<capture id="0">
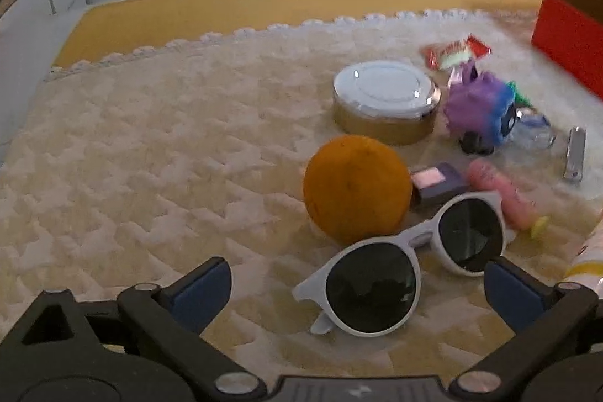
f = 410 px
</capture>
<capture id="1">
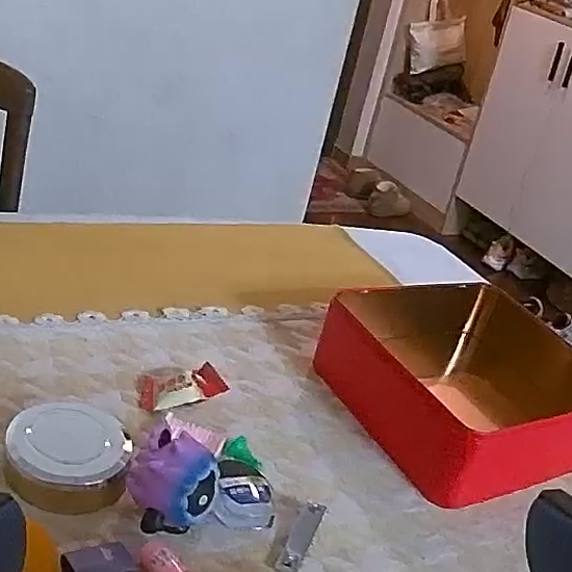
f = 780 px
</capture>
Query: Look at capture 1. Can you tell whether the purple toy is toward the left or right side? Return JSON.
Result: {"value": "left"}
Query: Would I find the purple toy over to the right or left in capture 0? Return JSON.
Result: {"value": "right"}
